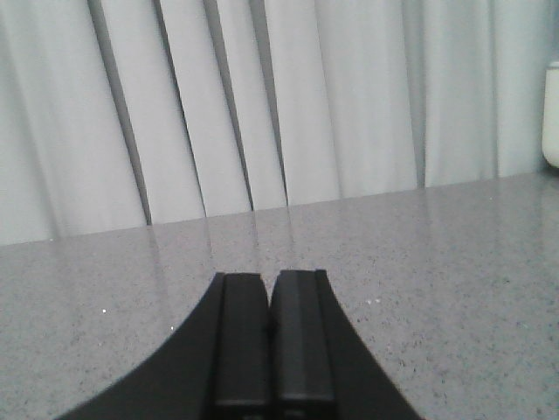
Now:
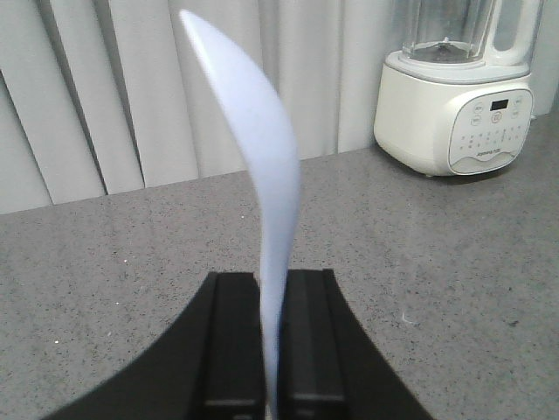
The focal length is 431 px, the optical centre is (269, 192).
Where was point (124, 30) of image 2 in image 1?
[278, 51]
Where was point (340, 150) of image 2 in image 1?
[501, 175]
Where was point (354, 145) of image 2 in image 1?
[519, 169]
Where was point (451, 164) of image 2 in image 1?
out of view
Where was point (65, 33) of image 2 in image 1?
[230, 56]
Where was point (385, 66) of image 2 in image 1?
[549, 70]
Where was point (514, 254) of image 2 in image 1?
out of view
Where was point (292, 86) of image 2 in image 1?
[440, 100]
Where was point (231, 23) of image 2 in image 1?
[375, 40]
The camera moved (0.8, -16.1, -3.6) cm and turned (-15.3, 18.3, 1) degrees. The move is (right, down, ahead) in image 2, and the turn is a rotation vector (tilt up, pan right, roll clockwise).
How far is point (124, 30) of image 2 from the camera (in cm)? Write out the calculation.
In image 1: (278, 51)
Lens distortion: small
Corrected for the turn = (278, 51) rotated by (15.3, -18.3, -1) degrees = (122, -104)
Shift in y = -104 − 30 = -134 px
Pixels from centre = -104 − 192 = -296 px
Depth = (focal length × move down − pixels from centre × move ahead) ÷ shift = (431 × (-16.1) − (-296) × (-3.6)) ÷ (-134) = (-6939.1 − 1065.6) ÷ (-134) = -8004.7 ÷ (-134) = 59.7 cm
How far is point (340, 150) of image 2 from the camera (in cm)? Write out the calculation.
In image 1: (501, 175)
Lens distortion: small
Corrected for the turn = (501, 175) rotated by (15.3, -18.3, -1) degrees = (349, 61)
Shift in y = 61 − 150 = -89 px
Pixels from centre = 61 − 192 = -131 px
Depth = (focal length × move down − pixels from centre × move ahead) ÷ shift = (431 × (-16.1) − (-131) × (-3.6)) ÷ (-89) = (-6939.1 − 471.6) ÷ (-89) = -7410.7 ÷ (-89) = 83.3 cm
